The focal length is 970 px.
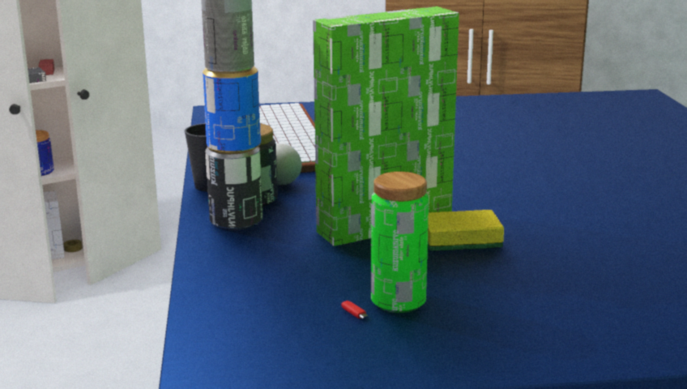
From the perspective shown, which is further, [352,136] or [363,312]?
[352,136]

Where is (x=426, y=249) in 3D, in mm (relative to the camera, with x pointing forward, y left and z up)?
(1103, -94, -62)

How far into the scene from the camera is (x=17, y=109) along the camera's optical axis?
2401 mm

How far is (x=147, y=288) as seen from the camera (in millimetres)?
2704

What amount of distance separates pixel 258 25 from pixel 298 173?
2.49m

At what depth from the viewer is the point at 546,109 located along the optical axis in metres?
1.89

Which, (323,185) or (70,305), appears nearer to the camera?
(323,185)

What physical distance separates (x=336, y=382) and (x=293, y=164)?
557 mm

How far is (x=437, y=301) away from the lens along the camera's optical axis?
1.14 meters

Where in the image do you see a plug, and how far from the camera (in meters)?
(354,309), 1.106 meters

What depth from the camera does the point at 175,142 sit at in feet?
12.92

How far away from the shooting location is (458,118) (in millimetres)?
1836

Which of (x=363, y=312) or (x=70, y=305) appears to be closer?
(x=363, y=312)

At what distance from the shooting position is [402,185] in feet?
3.50

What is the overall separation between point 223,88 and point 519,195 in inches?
19.01

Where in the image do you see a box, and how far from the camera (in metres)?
[381,111], 1.256 metres

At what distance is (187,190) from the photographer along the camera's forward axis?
1.49 m

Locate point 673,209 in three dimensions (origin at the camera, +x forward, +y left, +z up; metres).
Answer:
(1.404, -0.477, -0.022)

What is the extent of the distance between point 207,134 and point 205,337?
34.6 cm
